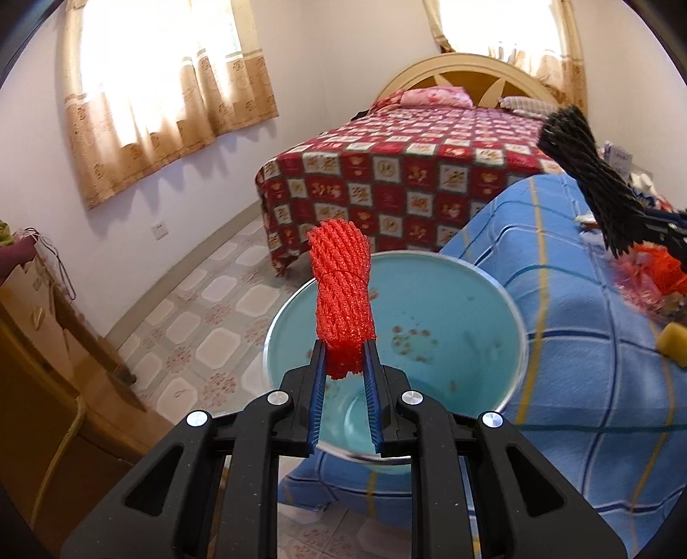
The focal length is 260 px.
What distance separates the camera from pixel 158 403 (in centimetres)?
80.1

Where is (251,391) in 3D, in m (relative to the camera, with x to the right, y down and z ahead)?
(-0.324, 0.378, 0.833)

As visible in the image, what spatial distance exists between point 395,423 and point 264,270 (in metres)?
1.36

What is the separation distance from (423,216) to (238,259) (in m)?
1.13

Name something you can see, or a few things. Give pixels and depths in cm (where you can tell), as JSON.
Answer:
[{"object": "red quilt", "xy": [387, 172], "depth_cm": 72.6}, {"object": "red foam net sleeve", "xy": [341, 284]}, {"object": "light blue basin", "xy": [468, 297], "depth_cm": 25.9}]

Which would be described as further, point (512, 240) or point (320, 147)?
point (320, 147)

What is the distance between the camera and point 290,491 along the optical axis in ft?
1.09

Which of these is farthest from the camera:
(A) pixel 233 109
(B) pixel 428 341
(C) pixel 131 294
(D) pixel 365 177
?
(A) pixel 233 109

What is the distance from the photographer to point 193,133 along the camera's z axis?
3.921 feet

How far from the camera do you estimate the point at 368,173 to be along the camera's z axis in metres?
0.75

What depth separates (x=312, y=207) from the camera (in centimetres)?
94.2

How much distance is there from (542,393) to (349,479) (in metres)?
0.28

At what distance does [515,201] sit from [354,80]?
2.67m

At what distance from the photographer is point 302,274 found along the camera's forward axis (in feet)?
4.16

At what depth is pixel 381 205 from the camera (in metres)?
0.81

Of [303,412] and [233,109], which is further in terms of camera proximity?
[233,109]

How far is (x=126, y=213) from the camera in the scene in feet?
3.33

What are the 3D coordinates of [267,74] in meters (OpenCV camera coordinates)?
(-0.582, -1.589, 1.492)
